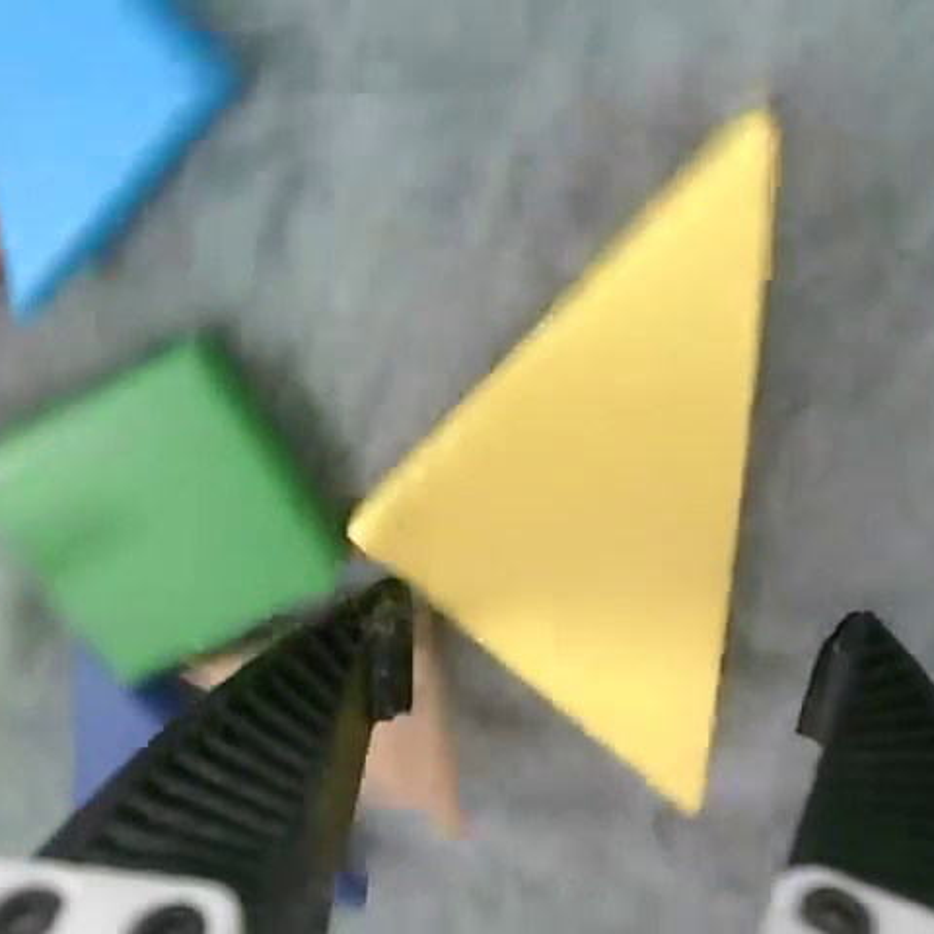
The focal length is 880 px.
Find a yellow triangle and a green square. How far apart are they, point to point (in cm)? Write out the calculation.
Yellow triangle: pixel (615, 467), depth ~ 10.5 cm
Green square: pixel (148, 506), depth ~ 10.9 cm
Gap in the image plane ~ 5.7 cm
Depth gap = 10.9 - 10.5 = 0.4 cm
Straight-line distance = sqrt(gap in the image plane**2 + depth gap**2) = sqrt(5.7**2 + 0.4**2) = 5.7 cm
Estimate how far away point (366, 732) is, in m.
0.109
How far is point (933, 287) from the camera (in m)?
0.100
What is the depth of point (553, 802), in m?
0.144
